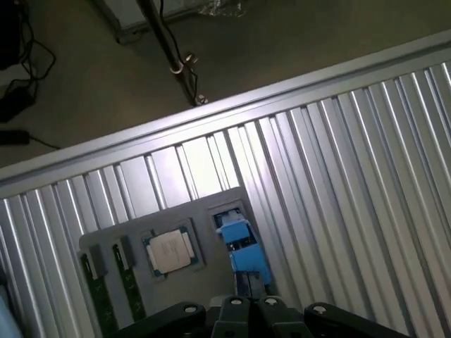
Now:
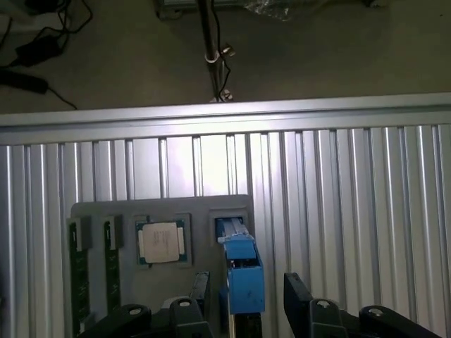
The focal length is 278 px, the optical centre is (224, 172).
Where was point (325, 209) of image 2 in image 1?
[315, 181]
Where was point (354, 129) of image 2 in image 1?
[322, 101]
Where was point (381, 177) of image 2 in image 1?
[359, 138]
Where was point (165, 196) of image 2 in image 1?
[164, 208]
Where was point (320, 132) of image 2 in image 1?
[292, 111]
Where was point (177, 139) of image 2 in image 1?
[161, 151]
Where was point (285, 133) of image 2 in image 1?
[260, 120]
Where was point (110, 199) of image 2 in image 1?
[113, 224]
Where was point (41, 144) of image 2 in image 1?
[36, 189]
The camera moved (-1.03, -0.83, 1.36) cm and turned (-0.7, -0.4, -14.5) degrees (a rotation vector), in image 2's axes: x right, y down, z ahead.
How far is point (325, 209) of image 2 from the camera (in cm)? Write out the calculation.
Match in image 1: (315, 181)
Lens distortion: small
Corrected for the turn = (315, 181) rotated by (0.7, 0.4, 14.5) degrees = (312, 200)
Shift in x = 312 - 325 = -13 px
Pixels from centre = 312 - 224 = 88 px
Depth = (focal length × move right - pixels from centre × move ahead) / shift = (278 × (-1.03) - 88 × 1.36) / (-13) = (-286.34 - 119.68) / (-13) = -406.02 / (-13) = 31.2 cm
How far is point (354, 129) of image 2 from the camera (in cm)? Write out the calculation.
Match in image 1: (322, 101)
Lens distortion: small
Corrected for the turn = (322, 101) rotated by (0.7, 0.4, 14.5) degrees = (340, 124)
Shift in x = 340 - 354 = -14 px
Pixels from centre = 340 - 224 = 116 px
Depth = (focal length × move right - pixels from centre × move ahead) / shift = (278 × (-1.03) - 116 × 1.36) / (-14) = (-286.34 - 157.76) / (-14) = -444.1 / (-14) = 31.7 cm
